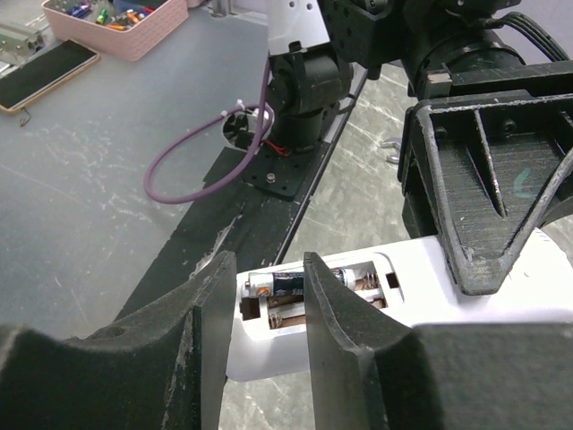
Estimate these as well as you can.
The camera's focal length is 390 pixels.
Operator: how far is the spot at <508, 151> from the spot at <158, 192> in real life
Robot: 39.3 cm
Operator: Say whether the spot at <306, 281> is located less than 6 cm from the camera that shot this. True or false?
Robot: False
Operator: Depth of the spot at <345, 114> from the viewer?
Robot: 57.4 cm
